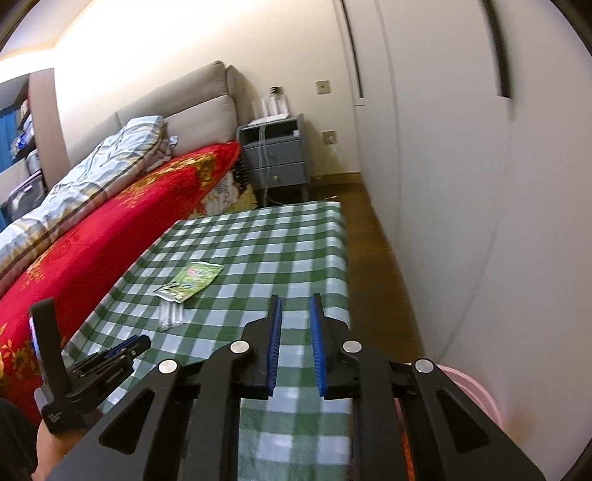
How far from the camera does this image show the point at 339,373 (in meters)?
0.066

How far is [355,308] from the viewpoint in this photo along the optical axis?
716 mm

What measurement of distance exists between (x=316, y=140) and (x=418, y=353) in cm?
134.6

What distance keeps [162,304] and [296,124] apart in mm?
1123

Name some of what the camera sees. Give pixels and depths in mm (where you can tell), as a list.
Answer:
- wrapper (192, 281): 411 mm
- clear packet (171, 315)

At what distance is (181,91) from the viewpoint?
106.6 cm

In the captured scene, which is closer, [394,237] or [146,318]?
[146,318]

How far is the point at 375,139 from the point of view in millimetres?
861

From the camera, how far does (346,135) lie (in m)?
1.398

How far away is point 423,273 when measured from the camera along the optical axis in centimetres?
49.1

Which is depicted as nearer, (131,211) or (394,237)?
(131,211)

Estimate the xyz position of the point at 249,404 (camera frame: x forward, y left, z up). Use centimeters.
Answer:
(20.7, 5.1, -17.8)

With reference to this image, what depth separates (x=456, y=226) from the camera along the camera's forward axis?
12.41 inches

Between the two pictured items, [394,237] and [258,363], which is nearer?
[258,363]

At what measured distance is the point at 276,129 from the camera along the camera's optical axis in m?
1.189

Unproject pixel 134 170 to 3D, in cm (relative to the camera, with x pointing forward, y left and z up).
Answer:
(86.0, 73.9, 32.6)

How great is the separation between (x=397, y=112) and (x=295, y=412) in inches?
25.81

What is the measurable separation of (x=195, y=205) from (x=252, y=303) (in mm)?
572
